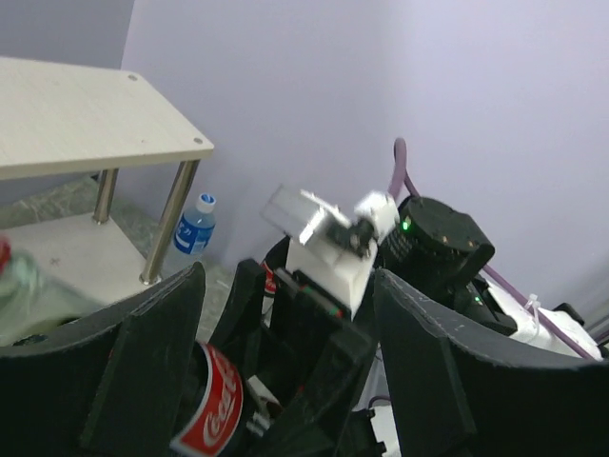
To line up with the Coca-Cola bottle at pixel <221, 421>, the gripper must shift left.
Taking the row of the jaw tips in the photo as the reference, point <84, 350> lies below it.
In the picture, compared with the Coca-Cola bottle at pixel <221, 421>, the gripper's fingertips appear higher.
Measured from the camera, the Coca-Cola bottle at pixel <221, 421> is 17.1 centimeters away.
